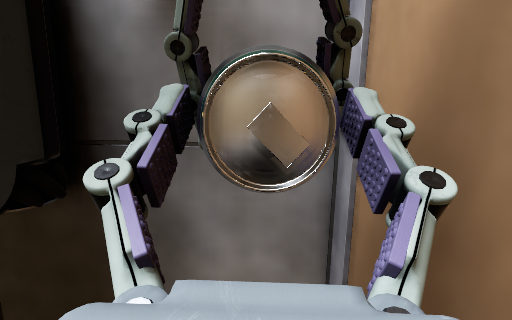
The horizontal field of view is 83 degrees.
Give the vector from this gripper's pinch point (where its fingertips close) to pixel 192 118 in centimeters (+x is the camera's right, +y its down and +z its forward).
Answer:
(-3.9, -0.2, 1.2)

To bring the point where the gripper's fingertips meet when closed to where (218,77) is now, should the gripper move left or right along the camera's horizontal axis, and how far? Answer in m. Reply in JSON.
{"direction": "left", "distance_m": 0.020}

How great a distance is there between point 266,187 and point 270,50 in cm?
5.5

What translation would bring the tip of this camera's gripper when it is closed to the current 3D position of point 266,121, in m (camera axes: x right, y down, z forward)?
(-0.001, 0.005, -0.024)

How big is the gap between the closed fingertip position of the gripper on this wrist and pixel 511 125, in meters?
0.128

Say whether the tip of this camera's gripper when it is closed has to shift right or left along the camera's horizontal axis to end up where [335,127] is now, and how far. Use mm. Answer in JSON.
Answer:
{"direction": "right", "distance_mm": 26}

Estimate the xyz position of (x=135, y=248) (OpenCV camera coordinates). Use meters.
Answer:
(-0.031, 0.023, 0.073)

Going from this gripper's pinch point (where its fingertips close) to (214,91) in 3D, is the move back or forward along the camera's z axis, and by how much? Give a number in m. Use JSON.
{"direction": "back", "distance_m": 0.026}

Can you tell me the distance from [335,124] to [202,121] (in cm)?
5.2

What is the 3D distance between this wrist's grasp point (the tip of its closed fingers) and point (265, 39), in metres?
0.332

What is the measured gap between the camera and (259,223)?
0.486 metres

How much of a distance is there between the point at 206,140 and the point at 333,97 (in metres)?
0.055

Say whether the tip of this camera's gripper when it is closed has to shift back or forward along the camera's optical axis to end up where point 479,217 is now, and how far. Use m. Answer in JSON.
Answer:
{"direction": "forward", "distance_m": 0.032}

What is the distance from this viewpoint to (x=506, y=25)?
0.508 feet

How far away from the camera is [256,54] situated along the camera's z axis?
0.108 m

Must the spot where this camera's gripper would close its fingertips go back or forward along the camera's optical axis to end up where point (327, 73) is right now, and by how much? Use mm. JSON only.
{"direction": "forward", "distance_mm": 20}

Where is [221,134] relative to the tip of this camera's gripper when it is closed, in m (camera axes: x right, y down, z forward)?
(-0.019, 0.010, -0.022)

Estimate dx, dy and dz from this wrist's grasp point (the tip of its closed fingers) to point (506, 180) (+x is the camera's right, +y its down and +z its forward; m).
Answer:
(0.127, 0.031, 0.014)

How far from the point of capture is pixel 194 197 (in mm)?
480

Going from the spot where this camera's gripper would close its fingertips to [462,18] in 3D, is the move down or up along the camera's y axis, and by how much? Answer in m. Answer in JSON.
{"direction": "up", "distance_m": 0.073}
